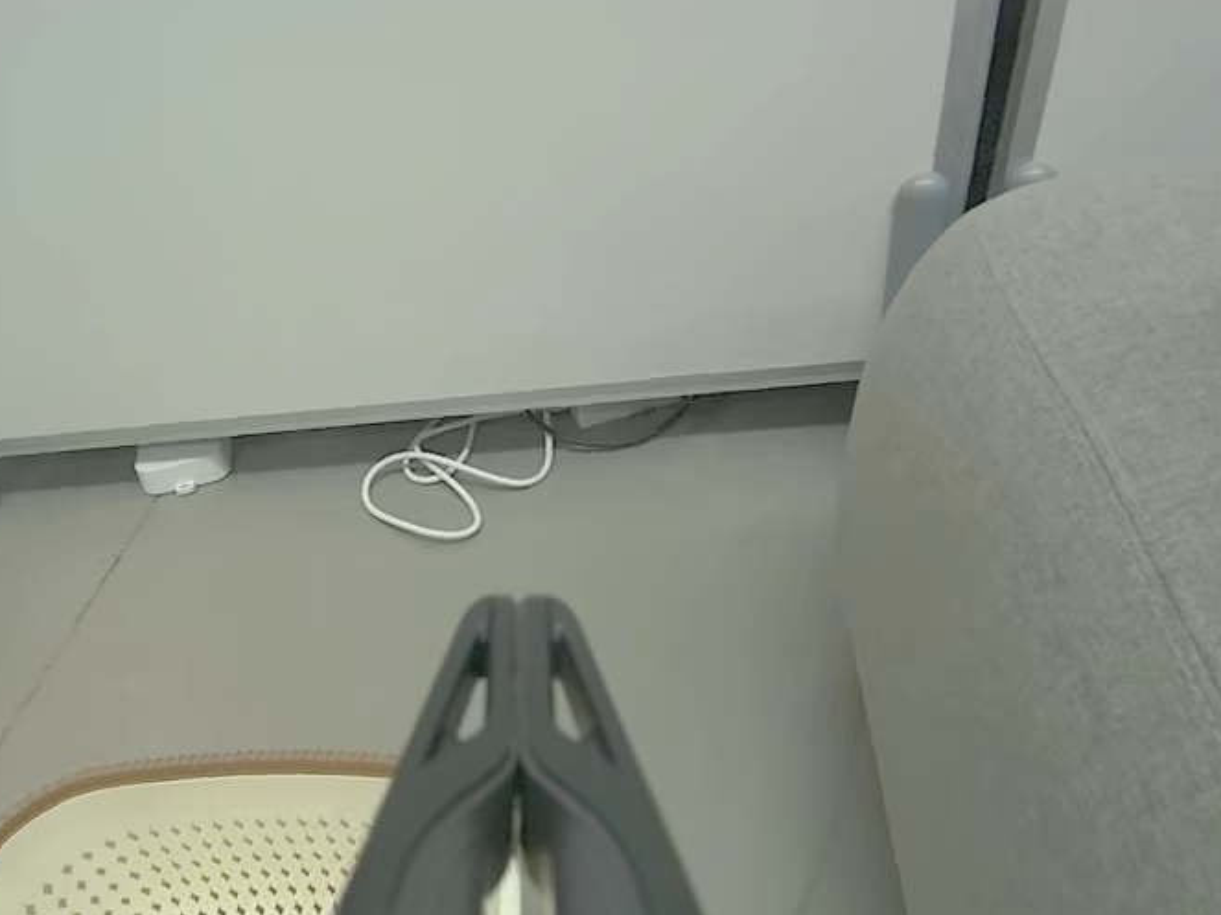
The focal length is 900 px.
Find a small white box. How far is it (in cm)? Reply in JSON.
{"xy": [175, 466], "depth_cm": 93.0}
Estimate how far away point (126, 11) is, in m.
0.64
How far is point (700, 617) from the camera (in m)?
0.71
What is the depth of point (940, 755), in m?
0.35
